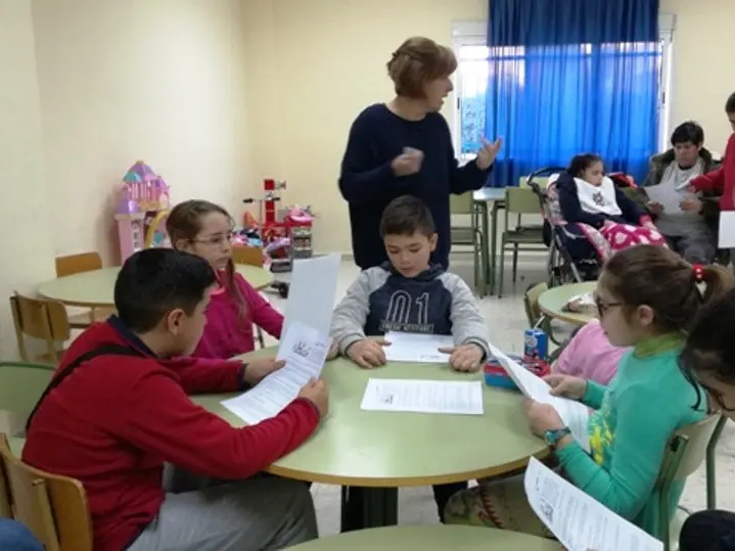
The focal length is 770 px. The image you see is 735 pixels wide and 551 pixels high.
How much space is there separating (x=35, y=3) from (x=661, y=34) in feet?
17.4

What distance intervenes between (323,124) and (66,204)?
3.65m

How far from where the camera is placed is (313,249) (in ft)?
25.3

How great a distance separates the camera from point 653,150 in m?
6.96

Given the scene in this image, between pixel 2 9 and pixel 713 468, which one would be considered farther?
pixel 2 9

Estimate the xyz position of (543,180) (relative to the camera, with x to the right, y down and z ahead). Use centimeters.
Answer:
(150, -81, 647)

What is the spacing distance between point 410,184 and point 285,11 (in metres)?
5.52

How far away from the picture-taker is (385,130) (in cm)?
256

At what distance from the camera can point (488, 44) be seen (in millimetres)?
7087

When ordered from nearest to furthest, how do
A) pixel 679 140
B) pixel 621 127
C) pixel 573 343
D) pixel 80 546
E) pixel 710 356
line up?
1. pixel 710 356
2. pixel 80 546
3. pixel 573 343
4. pixel 679 140
5. pixel 621 127

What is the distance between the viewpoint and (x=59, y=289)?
3225mm

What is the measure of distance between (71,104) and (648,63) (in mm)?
4954

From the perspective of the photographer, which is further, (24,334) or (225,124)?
(225,124)

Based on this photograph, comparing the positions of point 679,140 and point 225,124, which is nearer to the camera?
point 679,140

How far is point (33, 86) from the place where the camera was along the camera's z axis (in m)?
3.43

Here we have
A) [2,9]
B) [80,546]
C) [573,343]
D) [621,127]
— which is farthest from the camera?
[621,127]

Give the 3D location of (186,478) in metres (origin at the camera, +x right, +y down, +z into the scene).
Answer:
(-0.42, 0.47, 1.79)

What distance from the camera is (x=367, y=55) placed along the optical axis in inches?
291

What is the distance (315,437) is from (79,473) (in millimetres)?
440

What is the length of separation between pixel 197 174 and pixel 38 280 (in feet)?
9.57

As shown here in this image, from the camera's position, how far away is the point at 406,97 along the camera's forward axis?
2.52m

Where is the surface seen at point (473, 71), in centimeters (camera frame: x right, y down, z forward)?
(102, -196, 732)

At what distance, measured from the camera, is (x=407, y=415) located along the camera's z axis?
1624 millimetres
